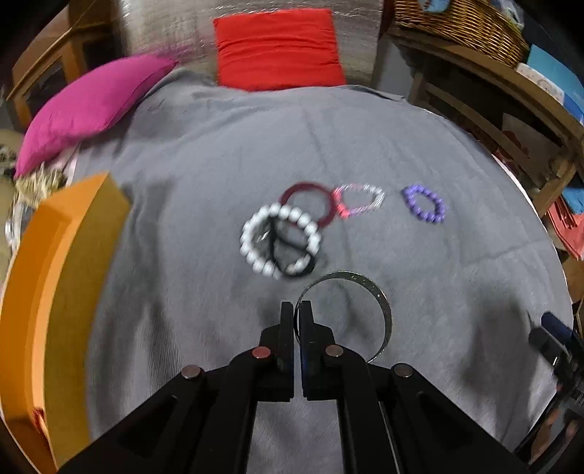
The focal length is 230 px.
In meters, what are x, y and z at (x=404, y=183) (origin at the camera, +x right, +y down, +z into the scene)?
(0.140, -0.084, 0.243)

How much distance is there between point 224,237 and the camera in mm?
203

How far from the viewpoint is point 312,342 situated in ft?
0.28

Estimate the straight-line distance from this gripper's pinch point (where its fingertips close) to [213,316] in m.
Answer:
0.07

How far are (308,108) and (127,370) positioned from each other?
470 mm

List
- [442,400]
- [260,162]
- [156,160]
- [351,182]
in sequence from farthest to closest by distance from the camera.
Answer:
[156,160] > [260,162] > [351,182] > [442,400]

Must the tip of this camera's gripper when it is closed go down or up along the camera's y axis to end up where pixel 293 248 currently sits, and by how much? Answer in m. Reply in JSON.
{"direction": "up", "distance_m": 0.037}

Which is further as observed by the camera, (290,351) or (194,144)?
(194,144)

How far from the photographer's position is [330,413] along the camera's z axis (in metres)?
0.12

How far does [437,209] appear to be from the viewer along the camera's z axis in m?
0.22

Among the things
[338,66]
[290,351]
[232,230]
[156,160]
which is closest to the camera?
[290,351]

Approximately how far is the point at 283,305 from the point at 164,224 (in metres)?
0.17

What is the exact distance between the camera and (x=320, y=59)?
496 millimetres

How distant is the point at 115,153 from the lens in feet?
1.01

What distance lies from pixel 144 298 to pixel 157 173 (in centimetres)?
19.0

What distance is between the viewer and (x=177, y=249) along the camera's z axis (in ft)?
0.65

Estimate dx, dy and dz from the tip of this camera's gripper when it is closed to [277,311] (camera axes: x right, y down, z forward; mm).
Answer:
(-10, 11, 35)

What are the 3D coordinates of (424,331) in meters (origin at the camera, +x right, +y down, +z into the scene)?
(0.107, 0.065, 0.150)

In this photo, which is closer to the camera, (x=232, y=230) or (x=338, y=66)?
(x=232, y=230)

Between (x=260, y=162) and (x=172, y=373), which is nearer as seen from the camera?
(x=172, y=373)

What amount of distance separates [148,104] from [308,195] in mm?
421

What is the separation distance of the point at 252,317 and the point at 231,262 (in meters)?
0.05

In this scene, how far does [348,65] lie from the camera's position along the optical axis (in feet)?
2.08

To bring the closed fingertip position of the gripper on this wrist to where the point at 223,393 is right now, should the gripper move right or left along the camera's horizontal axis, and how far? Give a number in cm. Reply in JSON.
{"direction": "left", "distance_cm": 2.0}

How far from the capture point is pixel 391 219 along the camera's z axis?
20.9 centimetres

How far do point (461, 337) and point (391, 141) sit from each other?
0.30 meters

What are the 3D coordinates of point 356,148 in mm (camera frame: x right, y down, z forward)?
(90, -142, 281)
